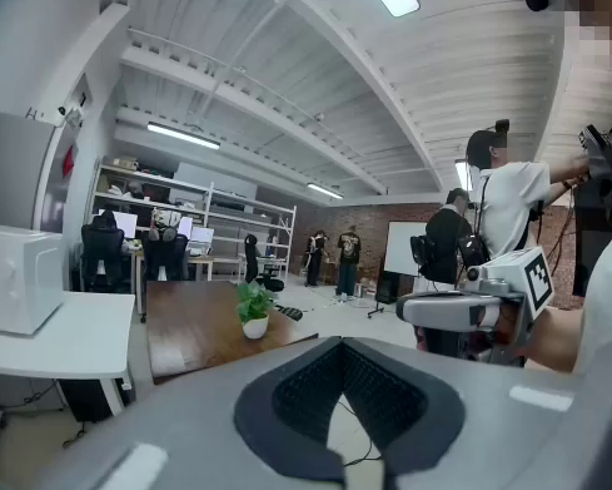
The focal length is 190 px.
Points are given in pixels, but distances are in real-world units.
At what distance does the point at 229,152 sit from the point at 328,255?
3580mm

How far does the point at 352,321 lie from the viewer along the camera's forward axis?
110.00 inches

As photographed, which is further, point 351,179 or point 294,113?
point 351,179

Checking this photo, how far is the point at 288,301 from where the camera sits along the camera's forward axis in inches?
136.21

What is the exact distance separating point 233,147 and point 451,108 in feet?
12.434

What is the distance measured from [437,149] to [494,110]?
118.8 cm

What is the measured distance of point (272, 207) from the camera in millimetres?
4158

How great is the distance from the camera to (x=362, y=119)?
2261mm

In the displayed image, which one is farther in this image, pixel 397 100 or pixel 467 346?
pixel 397 100

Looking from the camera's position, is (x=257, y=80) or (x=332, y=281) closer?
(x=257, y=80)

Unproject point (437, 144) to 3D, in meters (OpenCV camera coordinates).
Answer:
(1.955, -1.566, 2.274)

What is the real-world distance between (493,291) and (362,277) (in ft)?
15.614

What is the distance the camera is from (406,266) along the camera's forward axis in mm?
2843

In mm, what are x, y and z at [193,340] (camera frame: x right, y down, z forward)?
(-387, 315, 576)

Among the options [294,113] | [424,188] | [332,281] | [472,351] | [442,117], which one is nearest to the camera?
[472,351]

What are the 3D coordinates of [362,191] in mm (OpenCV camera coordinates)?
(1567, -1542, 5103)

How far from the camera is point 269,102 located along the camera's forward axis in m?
2.240

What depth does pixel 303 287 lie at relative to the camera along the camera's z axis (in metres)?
4.601

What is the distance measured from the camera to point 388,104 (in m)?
1.636

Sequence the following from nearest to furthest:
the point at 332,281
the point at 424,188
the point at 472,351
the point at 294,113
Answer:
the point at 472,351 → the point at 294,113 → the point at 424,188 → the point at 332,281

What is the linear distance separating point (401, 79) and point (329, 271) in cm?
457.4

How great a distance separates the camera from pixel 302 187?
5169 mm

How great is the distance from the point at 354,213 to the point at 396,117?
3396mm
